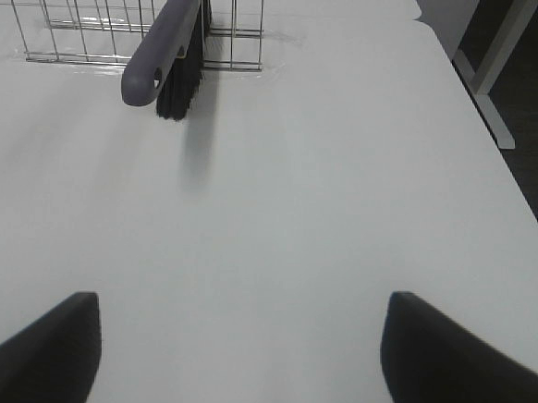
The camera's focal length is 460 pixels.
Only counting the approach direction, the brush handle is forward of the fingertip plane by 311 mm.
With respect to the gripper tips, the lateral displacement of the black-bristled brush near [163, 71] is 58 mm to the left.
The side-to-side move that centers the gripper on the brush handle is 58 mm to the left.
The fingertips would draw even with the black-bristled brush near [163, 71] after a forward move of 289 mm.
